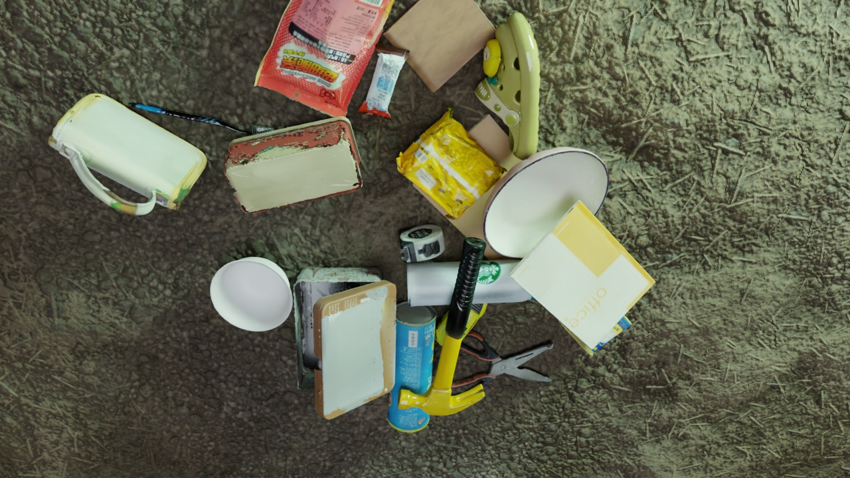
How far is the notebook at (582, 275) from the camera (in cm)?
89.5
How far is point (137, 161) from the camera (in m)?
0.72
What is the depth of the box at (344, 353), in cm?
87.2
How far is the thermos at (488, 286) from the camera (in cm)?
91.3
